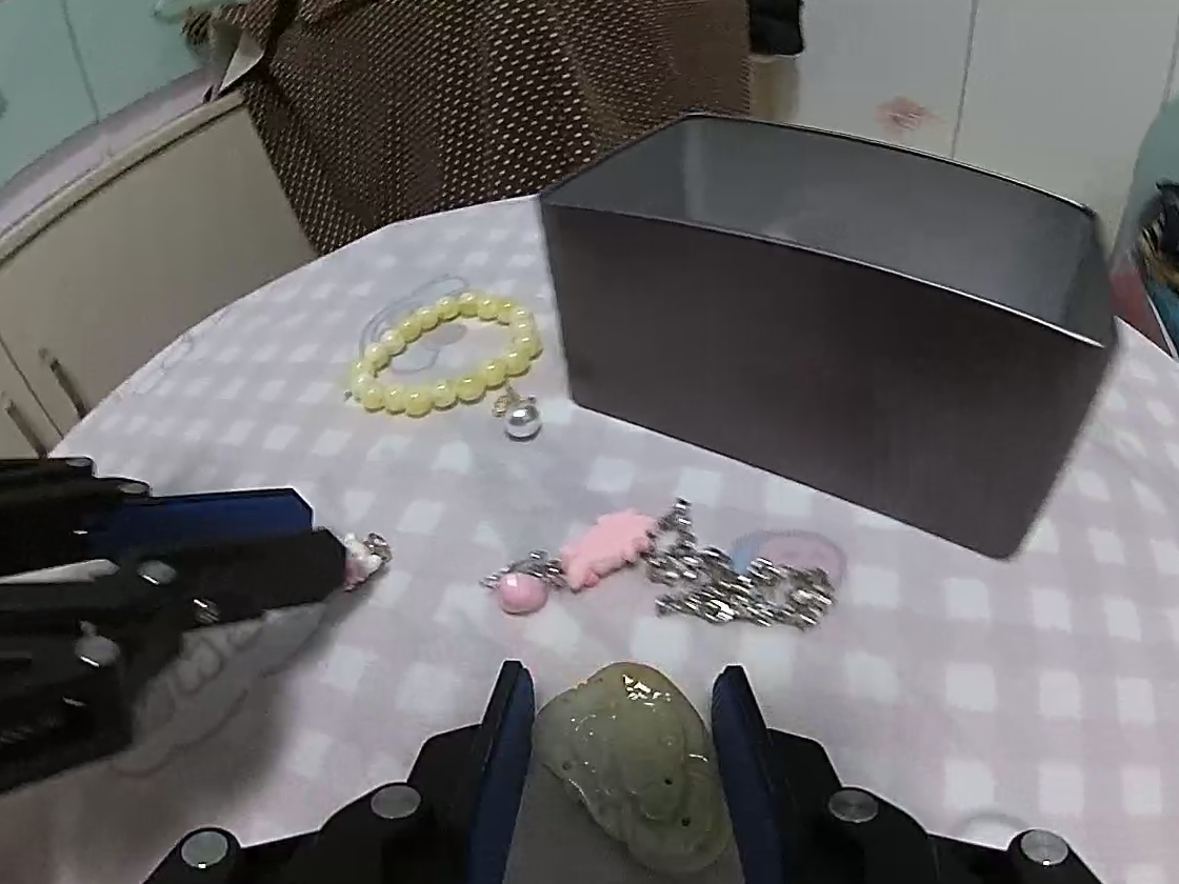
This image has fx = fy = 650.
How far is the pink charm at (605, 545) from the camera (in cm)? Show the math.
Physical size ≈ 2.5 cm
Endpoints: (564, 569), (653, 519)
Size in pixels = √((653 − 564)² + (569 − 519)²) = 102 px
Distance = focal length × physical size ÷ size in pixels = 650 × 2.5 ÷ 102 = 15.9 cm
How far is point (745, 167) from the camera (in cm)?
20.0
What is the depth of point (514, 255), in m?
0.27
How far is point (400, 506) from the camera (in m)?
0.18
